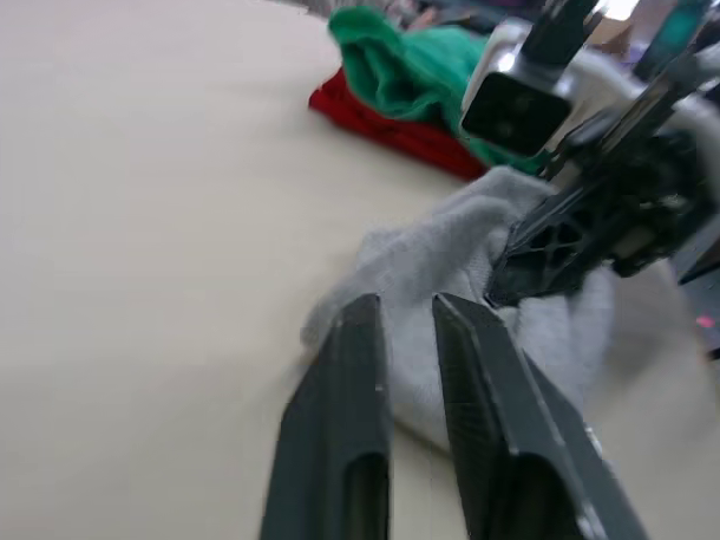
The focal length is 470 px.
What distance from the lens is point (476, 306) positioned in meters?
0.085

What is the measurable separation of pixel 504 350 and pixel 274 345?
0.093 meters

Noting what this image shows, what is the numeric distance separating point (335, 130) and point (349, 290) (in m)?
0.176

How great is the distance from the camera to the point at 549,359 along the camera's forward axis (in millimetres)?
154

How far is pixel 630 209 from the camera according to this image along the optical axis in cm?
18.2

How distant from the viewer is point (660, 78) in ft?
0.558

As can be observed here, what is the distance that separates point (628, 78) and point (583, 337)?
0.111m

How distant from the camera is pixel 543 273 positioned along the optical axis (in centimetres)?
18.5

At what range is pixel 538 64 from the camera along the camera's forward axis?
0.195 meters

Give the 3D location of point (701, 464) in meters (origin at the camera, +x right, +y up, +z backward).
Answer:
(0.122, -0.070, -0.165)

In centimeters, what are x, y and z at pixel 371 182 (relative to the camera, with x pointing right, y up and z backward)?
(0.6, 4.9, -26.0)

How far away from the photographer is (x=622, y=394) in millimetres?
177

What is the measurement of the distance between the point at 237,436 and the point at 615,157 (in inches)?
6.62

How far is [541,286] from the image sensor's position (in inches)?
7.24

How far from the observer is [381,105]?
31.6 centimetres

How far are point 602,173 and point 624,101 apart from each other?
0.034 meters

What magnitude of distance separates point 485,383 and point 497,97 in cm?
15.7

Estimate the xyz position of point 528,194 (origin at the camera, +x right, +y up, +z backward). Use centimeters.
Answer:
(7.7, 3.5, -21.3)
